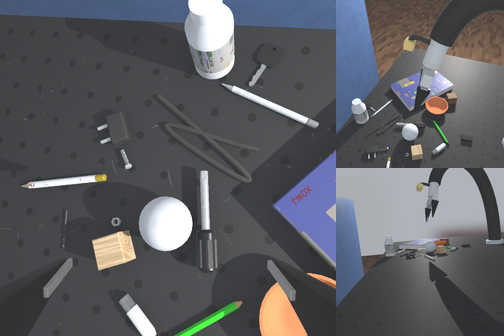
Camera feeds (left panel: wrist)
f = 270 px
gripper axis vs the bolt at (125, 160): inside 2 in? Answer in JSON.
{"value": false}
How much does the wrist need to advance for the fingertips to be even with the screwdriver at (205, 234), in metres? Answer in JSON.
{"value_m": 0.128}
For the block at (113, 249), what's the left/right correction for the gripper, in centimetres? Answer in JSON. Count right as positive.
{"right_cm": -6.2}
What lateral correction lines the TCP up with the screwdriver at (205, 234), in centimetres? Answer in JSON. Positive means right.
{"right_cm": 3.7}
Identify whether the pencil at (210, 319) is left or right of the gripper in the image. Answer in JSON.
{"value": "right"}
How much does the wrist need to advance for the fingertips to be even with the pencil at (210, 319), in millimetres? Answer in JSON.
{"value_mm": 116}
